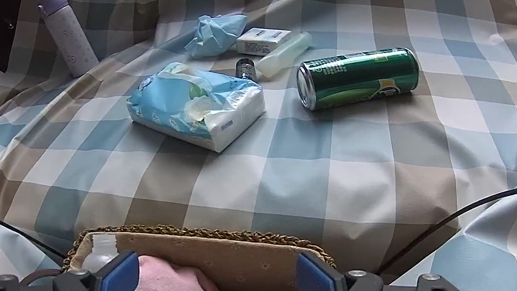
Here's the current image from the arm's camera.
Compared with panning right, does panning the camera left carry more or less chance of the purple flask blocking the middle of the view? More
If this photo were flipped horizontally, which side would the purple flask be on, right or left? Right
